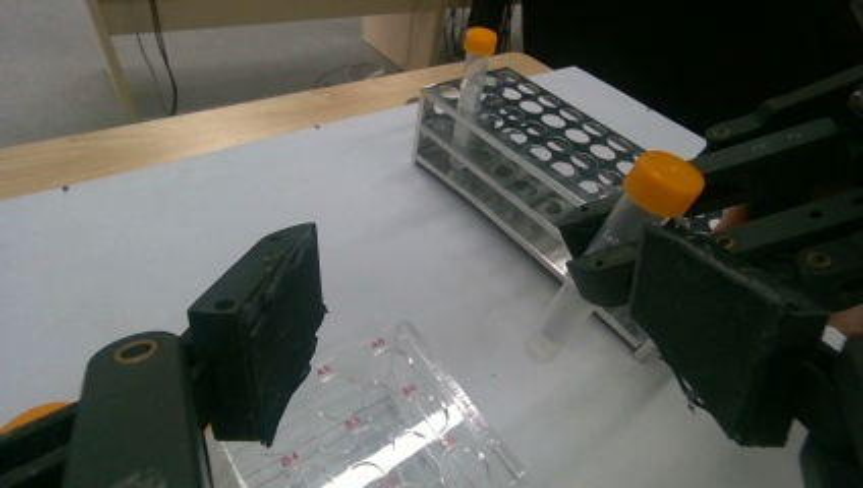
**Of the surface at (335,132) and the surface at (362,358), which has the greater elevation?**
It's the surface at (362,358).

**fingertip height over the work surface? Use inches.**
The drop is 6.0 inches.

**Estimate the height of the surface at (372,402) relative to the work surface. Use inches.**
Its height is 2.7 inches.

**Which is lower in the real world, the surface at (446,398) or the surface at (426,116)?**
The surface at (426,116) is lower.

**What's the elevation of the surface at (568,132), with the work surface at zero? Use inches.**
It's 2.9 inches up.

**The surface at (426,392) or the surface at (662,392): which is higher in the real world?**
The surface at (426,392) is higher.

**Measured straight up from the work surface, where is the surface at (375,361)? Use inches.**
It's 2.8 inches up.

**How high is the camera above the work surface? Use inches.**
The camera is at 9.1 inches.

